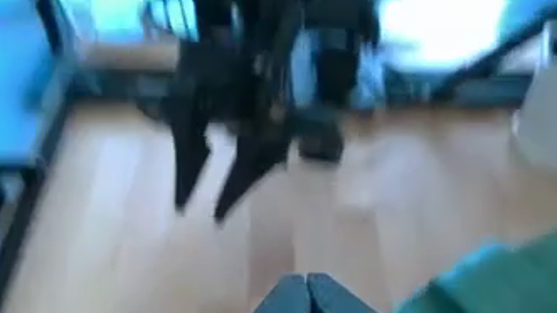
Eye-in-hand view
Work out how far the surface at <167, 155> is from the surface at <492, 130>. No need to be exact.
~424 mm
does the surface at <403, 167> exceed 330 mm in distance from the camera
yes
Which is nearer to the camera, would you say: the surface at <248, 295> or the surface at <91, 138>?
the surface at <248, 295>
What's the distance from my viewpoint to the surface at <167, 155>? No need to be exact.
~671 mm
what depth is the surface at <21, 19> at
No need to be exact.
~2532 mm
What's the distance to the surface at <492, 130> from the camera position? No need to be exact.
~733 mm
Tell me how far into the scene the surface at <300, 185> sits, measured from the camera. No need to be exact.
~644 mm
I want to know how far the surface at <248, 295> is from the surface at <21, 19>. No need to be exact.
~2445 mm
